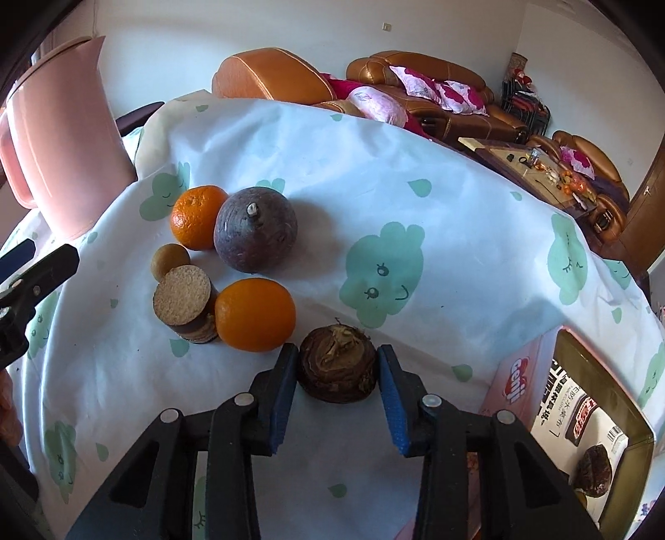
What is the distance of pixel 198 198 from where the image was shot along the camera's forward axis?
0.465 ft

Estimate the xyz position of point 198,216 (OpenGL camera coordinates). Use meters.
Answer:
(-0.086, 0.044, -0.139)

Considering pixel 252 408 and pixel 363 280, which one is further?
pixel 363 280

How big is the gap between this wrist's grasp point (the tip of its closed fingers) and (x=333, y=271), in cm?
5.2

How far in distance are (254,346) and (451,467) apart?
9.1cm

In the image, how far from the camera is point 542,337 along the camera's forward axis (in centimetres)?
9.6

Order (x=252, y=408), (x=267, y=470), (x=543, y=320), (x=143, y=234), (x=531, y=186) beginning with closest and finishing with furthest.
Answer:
(x=252, y=408) → (x=267, y=470) → (x=543, y=320) → (x=143, y=234) → (x=531, y=186)

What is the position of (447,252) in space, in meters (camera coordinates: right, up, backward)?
(0.063, 0.019, -0.133)

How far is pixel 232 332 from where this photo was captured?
10.4 centimetres

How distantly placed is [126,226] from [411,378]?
22.0 centimetres

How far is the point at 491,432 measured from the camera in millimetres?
60

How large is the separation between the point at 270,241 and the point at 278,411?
85 millimetres

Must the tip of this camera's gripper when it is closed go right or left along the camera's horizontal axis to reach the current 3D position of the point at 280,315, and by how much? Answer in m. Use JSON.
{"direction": "left", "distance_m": 0.026}

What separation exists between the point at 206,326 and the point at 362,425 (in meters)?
0.090

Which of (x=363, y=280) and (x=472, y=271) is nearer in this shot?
(x=472, y=271)

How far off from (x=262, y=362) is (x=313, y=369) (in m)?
0.035

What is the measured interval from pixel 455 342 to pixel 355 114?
97.9cm

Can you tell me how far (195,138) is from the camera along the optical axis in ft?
0.547

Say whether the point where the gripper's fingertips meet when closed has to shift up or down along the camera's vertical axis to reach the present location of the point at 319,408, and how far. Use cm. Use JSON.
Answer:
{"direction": "down", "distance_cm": 2.2}

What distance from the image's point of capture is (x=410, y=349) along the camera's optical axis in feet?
0.436

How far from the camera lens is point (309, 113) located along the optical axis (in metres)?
0.158

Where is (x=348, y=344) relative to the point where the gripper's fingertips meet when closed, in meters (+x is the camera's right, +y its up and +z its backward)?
(0.004, 0.012, 0.021)

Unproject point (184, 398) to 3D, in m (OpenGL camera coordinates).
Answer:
(-0.079, -0.058, -0.107)

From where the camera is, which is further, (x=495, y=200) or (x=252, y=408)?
(x=495, y=200)

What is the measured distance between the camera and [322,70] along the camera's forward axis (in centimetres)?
169.6

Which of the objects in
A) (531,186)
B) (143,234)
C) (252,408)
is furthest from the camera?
(531,186)

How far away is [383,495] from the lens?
89mm
